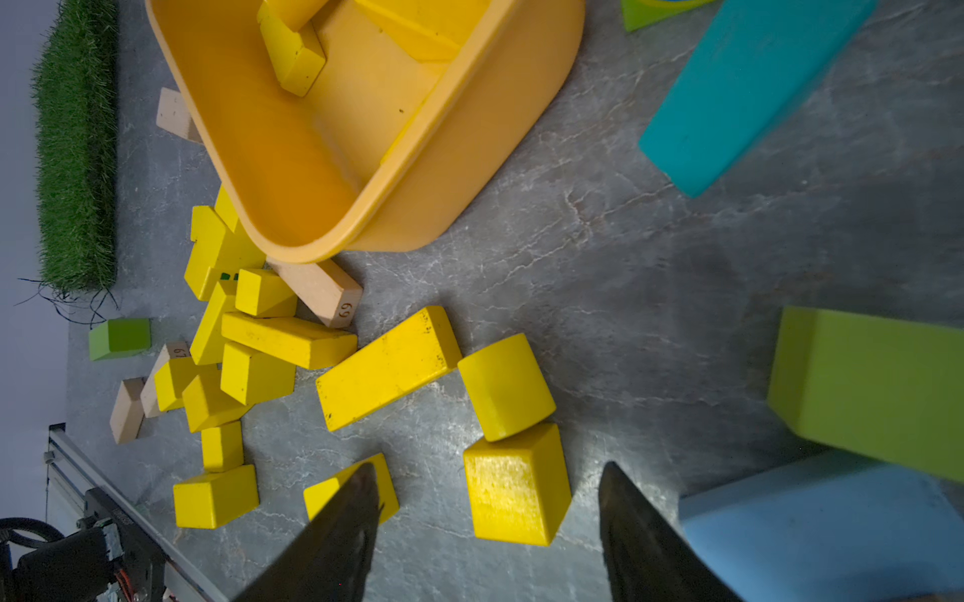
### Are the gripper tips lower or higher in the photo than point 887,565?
higher

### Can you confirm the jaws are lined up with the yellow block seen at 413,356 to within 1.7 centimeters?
no

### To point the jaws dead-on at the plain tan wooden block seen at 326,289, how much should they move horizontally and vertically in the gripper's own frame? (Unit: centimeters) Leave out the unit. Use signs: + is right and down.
-9.0, -0.4

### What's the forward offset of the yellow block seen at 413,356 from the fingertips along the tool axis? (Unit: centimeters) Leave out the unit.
6.7

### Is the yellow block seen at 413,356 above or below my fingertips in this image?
above

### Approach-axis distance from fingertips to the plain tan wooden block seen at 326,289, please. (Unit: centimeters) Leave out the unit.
10.8

